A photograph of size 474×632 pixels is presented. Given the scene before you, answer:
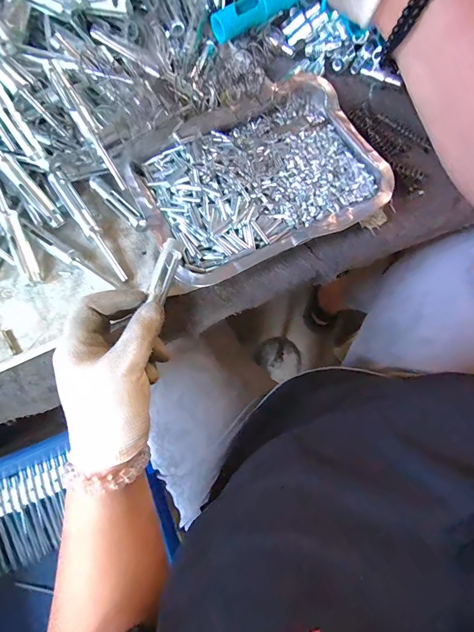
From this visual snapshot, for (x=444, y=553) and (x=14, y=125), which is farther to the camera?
(x=14, y=125)

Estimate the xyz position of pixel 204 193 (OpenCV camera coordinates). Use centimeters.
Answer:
(-3.3, -12.5, 34.0)

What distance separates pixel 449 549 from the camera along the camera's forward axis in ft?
0.550

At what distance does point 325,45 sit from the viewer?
41.6 centimetres

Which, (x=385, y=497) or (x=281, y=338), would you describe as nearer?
(x=385, y=497)

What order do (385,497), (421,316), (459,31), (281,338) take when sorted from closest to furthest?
(385,497) < (459,31) < (421,316) < (281,338)

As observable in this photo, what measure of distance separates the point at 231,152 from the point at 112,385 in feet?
0.888

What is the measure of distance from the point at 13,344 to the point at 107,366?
14.8 centimetres

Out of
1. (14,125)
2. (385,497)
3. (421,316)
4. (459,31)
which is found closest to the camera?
(385,497)

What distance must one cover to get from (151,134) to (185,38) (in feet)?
0.514

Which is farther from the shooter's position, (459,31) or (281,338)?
(281,338)

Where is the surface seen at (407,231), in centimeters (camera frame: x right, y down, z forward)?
(19.0, -9.5, 37.2)

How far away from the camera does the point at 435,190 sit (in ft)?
1.243

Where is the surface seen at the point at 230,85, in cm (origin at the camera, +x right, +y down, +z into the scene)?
(-0.8, -28.6, 41.2)

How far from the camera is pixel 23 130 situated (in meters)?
0.326

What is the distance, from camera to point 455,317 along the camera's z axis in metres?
0.452

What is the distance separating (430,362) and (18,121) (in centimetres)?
55.7

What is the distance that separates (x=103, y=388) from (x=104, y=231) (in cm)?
19.1

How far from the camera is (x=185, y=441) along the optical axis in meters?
0.421

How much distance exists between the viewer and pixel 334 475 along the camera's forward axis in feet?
0.735

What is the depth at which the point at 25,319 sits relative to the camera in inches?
12.88

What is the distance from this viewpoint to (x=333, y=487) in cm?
21.8

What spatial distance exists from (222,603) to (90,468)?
0.395ft
